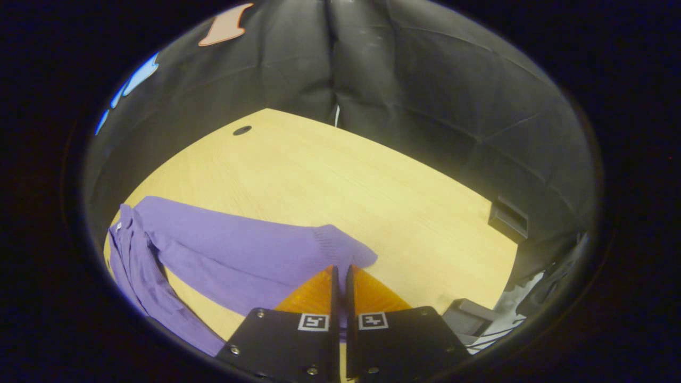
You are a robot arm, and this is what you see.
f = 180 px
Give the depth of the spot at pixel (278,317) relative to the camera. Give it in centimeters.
It's roughly 5.7cm from the lens.
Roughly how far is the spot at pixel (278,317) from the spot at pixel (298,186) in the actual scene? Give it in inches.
Around 6.9in, point to point.
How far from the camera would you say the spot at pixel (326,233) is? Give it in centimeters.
Roughly 16.0cm.
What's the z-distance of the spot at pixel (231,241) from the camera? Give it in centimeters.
Estimated at 14.9cm.
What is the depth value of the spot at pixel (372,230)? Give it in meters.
I'd estimate 0.170m.
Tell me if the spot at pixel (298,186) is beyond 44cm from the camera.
No.
